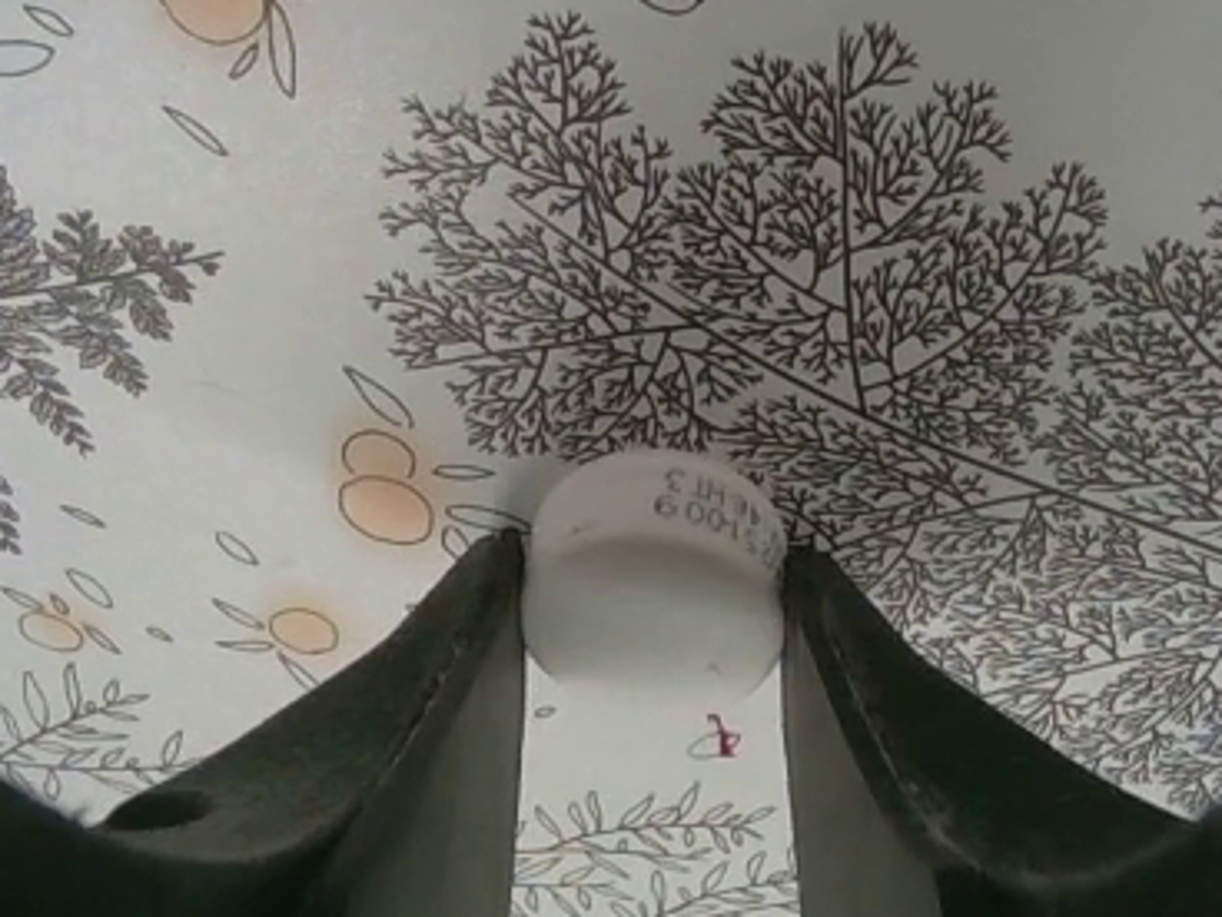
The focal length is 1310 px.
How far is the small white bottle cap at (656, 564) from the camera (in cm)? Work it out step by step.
Actual size ≈ 2.7 cm
Edge pixels: (648, 693), (664, 454)
Size in pixels = √((664 - 648)² + (693 - 454)²) = 240 px
Depth = focal length · actual size / size in pixels = 1310 · 2.7 / 240 = 14.7 cm
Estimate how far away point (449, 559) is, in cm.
15.3
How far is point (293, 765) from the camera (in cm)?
8.3
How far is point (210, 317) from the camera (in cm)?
13.6
